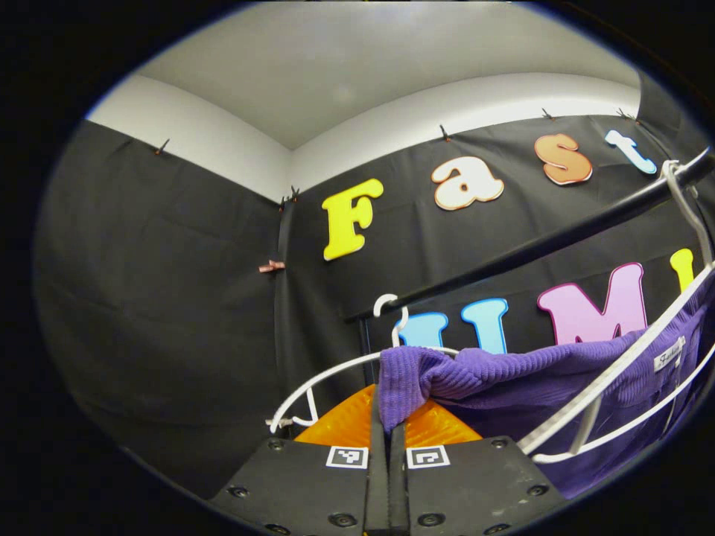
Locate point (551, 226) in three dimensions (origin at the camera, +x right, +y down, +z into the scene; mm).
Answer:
(530, -136, 490)

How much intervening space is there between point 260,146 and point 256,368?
182.6cm

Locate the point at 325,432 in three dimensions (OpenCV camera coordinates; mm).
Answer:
(-17, 81, 80)

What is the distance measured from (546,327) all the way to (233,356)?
3.267 ft

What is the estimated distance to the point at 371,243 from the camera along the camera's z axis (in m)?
0.814

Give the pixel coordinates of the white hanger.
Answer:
[625,372]

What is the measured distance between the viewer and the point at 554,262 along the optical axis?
0.473m

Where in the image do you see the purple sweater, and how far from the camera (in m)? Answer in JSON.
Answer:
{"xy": [506, 376], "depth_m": 0.102}

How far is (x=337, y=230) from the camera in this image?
3.030ft

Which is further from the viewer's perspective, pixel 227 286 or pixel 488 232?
pixel 227 286

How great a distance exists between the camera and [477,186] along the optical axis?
0.651m

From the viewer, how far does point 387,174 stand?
879 millimetres

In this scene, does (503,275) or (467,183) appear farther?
(467,183)

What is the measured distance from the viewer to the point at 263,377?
783 mm

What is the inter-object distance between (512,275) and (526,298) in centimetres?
8.1

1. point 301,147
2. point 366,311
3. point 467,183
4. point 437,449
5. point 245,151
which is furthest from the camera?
point 301,147

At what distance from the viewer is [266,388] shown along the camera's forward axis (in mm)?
764

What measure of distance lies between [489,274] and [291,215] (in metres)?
1.098

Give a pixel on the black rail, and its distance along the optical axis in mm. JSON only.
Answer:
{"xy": [551, 242], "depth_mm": 138}

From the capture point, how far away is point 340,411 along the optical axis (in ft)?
0.334
